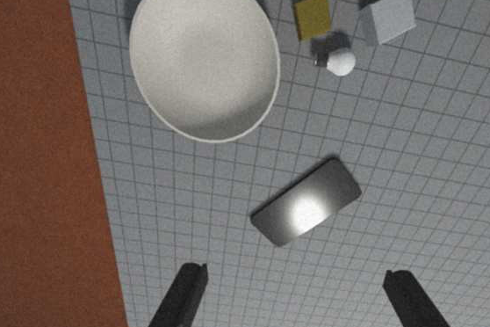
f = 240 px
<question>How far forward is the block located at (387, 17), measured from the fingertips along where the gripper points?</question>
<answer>The forward distance from the fingertips along the approach axis to the block located at (387, 17) is 17.8 cm.</answer>
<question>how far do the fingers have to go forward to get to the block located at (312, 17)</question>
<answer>Ignoring sideways offset, the block located at (312, 17) is ahead of the fingertips along the tool axis by 18.0 cm.</answer>
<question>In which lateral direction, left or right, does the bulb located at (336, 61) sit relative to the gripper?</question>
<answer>Measured against the claw, the bulb located at (336, 61) lies right.</answer>
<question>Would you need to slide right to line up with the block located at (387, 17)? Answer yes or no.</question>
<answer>Yes.</answer>
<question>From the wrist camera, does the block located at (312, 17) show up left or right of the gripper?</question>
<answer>Aligning the TCP with the block located at (312, 17) requires a shift to the right.</answer>
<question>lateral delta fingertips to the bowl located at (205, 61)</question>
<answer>For the fingers to line up with the bowl located at (205, 61), the hand should shift 9.2 cm left.</answer>
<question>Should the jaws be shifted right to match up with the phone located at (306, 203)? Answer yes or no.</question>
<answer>Yes.</answer>
